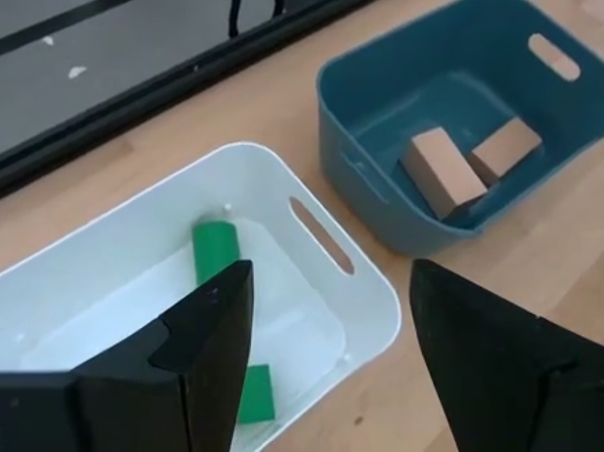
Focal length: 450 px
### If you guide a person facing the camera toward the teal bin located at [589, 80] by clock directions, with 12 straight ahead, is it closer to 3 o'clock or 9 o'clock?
9 o'clock

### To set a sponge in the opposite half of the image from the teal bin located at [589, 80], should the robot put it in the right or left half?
left

